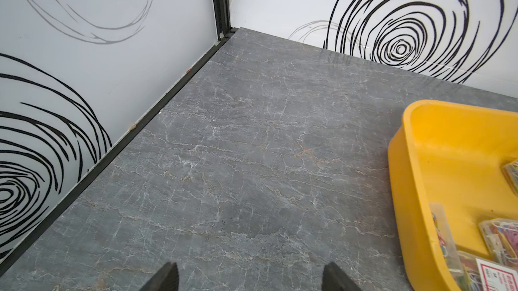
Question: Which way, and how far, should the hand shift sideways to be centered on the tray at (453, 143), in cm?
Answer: right by 29.5cm

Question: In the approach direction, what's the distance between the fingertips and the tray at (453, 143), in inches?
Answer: ~8.0in

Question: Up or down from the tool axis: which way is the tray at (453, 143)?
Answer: down

